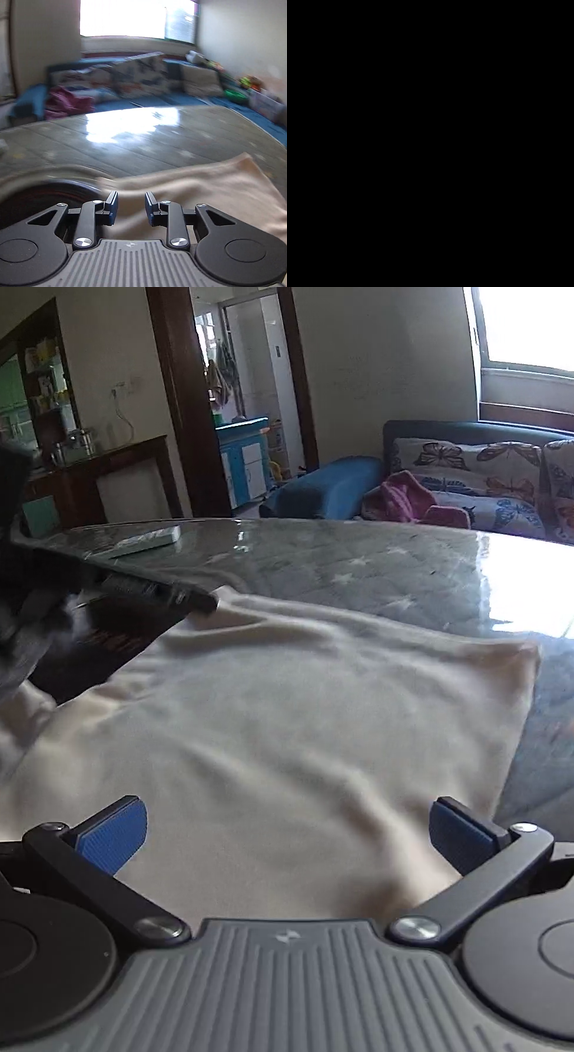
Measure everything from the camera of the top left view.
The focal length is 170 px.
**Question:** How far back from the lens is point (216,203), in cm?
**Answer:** 19.2 centimetres, roughly.

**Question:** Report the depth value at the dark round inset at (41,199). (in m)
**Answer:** The dark round inset at (41,199) sits about 0.182 metres away.

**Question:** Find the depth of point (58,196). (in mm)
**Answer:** It's about 191 millimetres away.

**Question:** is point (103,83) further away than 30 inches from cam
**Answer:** Yep

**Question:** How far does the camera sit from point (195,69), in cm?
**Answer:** About 184.5 centimetres.

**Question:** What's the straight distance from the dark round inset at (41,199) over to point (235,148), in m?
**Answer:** Estimated: 0.374 metres.

